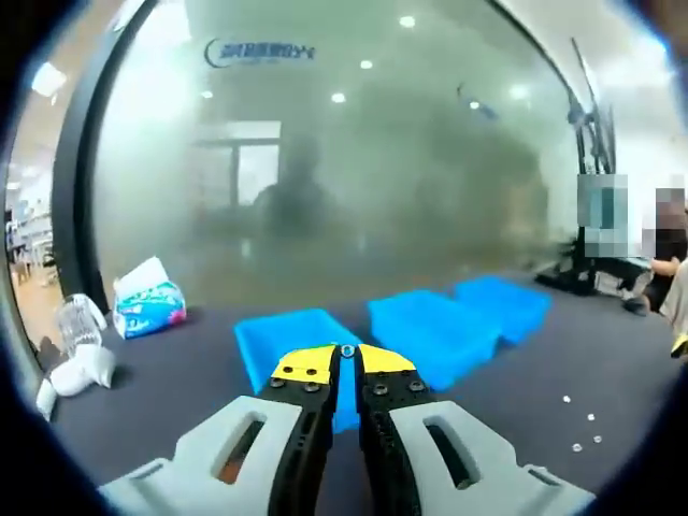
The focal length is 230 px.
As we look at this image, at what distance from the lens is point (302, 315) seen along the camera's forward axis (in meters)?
0.280

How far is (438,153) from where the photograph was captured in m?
0.486

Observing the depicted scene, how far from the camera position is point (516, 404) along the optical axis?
0.493ft

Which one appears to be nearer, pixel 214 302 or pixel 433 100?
pixel 214 302

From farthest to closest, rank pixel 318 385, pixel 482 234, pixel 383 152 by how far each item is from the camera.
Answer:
pixel 482 234, pixel 383 152, pixel 318 385

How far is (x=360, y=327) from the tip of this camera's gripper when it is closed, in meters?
0.239

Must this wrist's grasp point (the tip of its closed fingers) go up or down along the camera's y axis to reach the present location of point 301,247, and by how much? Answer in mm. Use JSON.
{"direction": "up", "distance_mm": 53}

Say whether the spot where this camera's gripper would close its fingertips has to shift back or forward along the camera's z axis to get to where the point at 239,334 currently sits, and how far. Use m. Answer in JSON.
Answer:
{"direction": "forward", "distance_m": 0.096}

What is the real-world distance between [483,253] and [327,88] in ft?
1.967

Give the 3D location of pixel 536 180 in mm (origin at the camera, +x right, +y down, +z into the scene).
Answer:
(769, -285, 680)

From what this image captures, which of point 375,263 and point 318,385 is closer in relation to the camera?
point 318,385

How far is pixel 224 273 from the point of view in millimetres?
376

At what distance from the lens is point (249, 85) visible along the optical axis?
319mm

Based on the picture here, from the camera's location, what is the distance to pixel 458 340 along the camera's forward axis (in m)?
0.227

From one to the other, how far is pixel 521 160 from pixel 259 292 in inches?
36.49

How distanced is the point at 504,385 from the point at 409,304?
0.617 ft

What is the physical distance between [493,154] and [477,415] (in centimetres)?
68.5

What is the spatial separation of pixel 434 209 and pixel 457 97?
1.121 feet

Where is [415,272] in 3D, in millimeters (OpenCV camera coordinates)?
(152, 56, 524)

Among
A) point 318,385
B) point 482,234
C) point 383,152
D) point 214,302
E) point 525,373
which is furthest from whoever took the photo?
point 482,234

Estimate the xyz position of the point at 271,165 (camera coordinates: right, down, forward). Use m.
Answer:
(-0.142, -0.149, 0.371)

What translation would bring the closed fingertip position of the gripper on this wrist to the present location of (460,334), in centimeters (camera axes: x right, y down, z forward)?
(13.5, 5.3, 11.5)

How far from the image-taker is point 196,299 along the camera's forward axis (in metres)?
0.362

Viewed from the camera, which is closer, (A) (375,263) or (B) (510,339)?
(B) (510,339)

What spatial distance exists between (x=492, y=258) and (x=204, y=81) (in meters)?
0.888

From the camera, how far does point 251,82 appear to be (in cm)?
31.8

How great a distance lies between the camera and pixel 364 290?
484 mm
